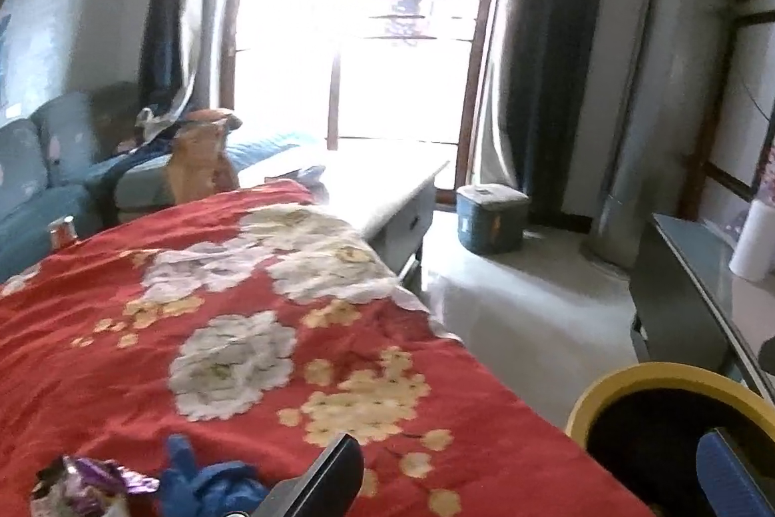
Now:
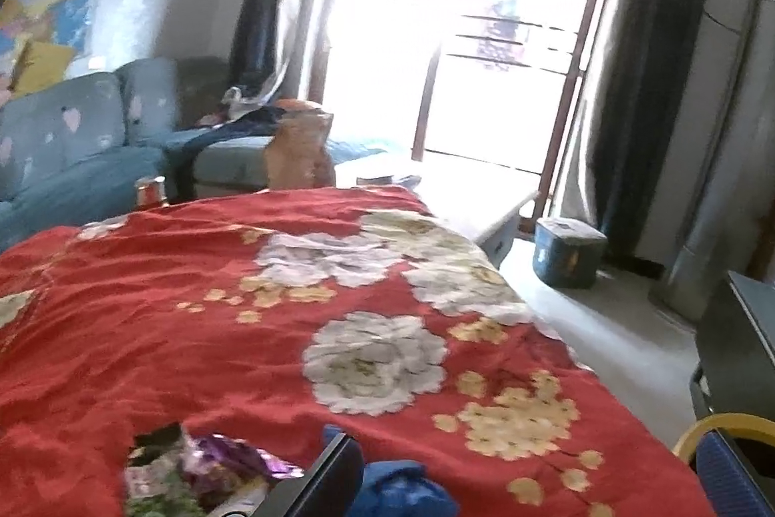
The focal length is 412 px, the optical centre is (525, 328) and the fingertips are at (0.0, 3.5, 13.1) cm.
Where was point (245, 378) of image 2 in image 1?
[122, 400]
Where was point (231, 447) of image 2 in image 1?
[97, 469]
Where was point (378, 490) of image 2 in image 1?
[201, 495]
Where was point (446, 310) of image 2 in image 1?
[300, 299]
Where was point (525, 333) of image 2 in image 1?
[379, 309]
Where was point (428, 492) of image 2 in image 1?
[247, 491]
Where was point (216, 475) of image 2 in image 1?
[92, 496]
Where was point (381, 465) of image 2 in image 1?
[211, 468]
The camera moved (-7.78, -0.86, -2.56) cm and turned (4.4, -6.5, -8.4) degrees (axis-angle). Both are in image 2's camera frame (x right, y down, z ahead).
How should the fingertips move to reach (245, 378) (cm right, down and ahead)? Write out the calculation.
In image 1: (122, 400)
Lens distortion: too large to triangulate
Depth ≈ 24.1 cm
Right of the camera ≈ -19.8 cm
Down from the camera ≈ 3.5 cm
Offset = (right, down, depth) − fingertips = (-19.8, 3.5, 24.1) − (0.0, 3.5, 13.1) = (-19.8, 0.0, 11.0) cm
Is that point where the fingertips would close? no
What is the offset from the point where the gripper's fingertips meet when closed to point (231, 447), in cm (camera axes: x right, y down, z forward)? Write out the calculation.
In image 1: (97, 469)
Lens distortion: too large to triangulate
Depth ≈ 16.1 cm
Right of the camera ≈ -14.7 cm
Down from the camera ≈ 6.0 cm
Offset = (right, down, depth) − fingertips = (-14.7, 6.0, 16.1) − (0.0, 3.5, 13.1) = (-14.7, 2.5, 3.0) cm
Is that point where the fingertips would close? no
